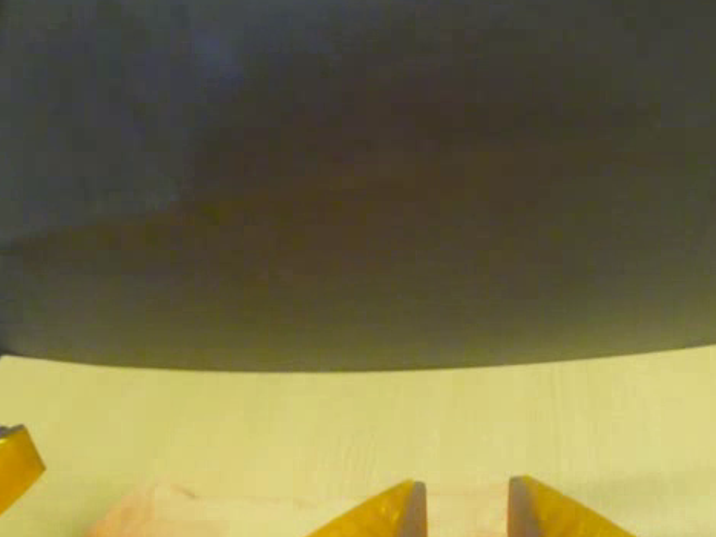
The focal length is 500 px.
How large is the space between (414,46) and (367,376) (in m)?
0.264

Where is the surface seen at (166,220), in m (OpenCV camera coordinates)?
(-0.125, -0.035, 0.300)

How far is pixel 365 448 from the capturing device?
1.001 feet

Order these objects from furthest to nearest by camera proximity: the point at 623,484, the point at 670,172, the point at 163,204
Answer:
the point at 163,204
the point at 623,484
the point at 670,172

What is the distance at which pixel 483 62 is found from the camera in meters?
0.192

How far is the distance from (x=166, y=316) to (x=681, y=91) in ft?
1.253

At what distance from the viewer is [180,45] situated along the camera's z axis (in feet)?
0.720

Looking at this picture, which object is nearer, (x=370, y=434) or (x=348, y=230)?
(x=348, y=230)

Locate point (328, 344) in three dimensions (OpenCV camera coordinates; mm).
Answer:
(-22, 62, 352)

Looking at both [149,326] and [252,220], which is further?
[149,326]

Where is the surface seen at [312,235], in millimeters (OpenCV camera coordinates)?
(-27, -21, 282)

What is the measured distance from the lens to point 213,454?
13.00 inches

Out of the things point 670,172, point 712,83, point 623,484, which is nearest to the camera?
point 712,83

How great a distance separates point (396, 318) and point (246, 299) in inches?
4.14

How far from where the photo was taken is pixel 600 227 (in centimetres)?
23.7

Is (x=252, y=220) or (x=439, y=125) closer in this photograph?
(x=439, y=125)

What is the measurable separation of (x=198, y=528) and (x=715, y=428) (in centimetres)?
33.8

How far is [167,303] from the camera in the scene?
35.9cm

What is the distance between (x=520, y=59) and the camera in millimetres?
187

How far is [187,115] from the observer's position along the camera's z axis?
246mm

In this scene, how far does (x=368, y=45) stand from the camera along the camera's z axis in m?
0.200

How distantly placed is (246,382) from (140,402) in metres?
0.111

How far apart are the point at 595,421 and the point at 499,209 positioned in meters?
0.166
